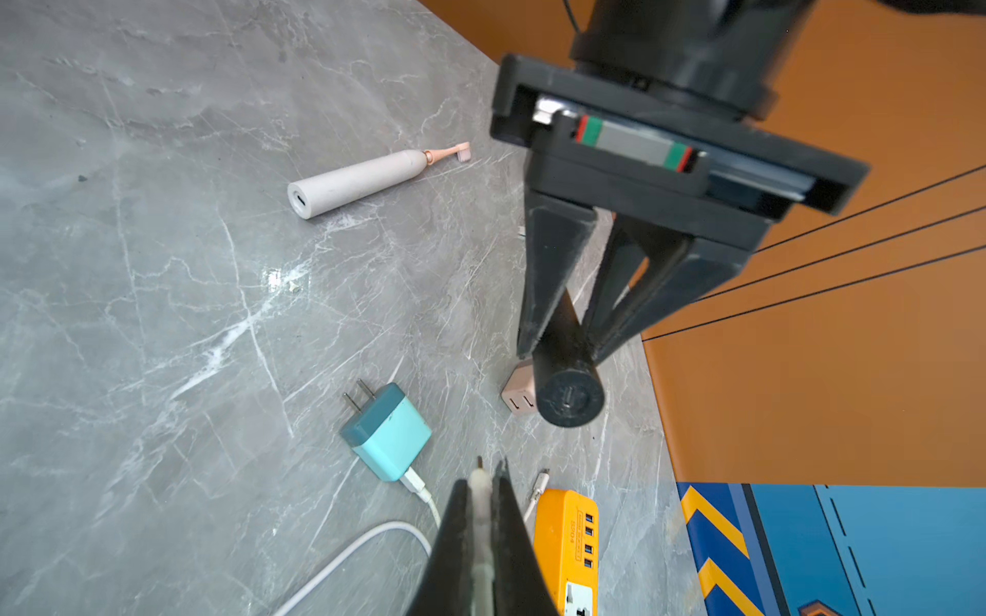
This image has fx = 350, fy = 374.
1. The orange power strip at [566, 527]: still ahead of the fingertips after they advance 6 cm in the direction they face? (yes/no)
yes
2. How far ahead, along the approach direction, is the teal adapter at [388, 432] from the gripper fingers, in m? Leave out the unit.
0.100
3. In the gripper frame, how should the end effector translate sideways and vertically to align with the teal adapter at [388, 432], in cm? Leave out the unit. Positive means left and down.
[+6.2, +8.2]
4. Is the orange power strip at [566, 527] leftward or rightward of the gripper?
right
